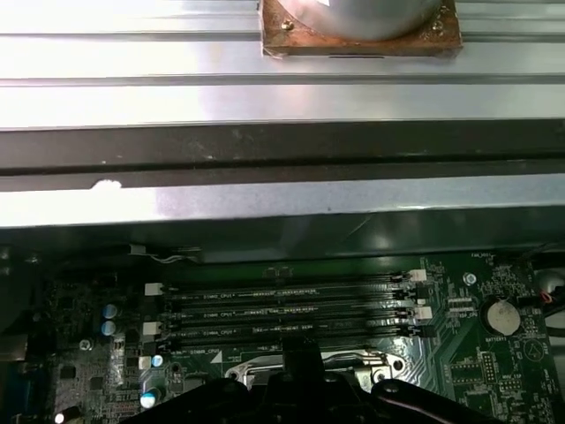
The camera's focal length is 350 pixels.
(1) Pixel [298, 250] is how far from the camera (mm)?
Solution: Approx. 182mm
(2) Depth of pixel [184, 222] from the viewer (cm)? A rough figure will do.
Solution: Approx. 7cm
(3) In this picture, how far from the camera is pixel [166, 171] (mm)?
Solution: Approx. 66mm
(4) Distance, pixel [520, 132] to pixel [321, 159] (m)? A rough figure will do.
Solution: Approx. 0.04m
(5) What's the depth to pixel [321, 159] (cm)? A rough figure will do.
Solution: Approx. 7cm
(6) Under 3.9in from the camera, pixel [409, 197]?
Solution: Yes
